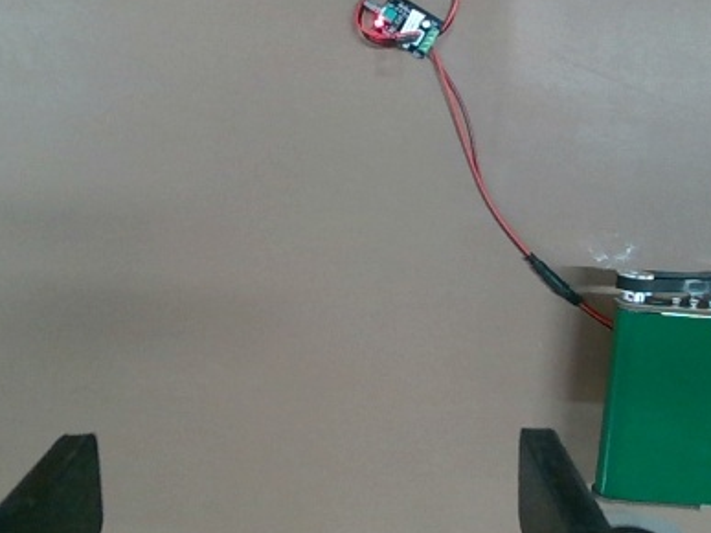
left-right and up-down from the gripper's centerline to the small circuit board at <403, 26> (cm; positive means left and up) = (-5, 15)
the small circuit board at <403, 26> depth from viewpoint (cm) = 57
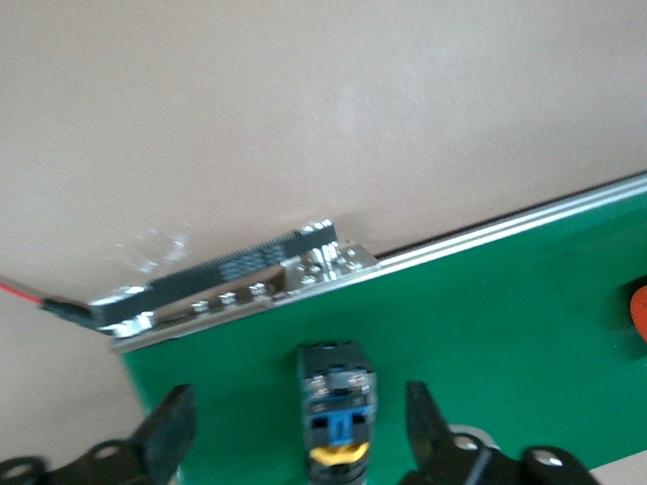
left-right and up-down from the gripper's centerline to the belt at <224, 271> (cm; positive means left and up) = (4, 5)
the belt at <224, 271> depth from viewpoint (cm) = 19
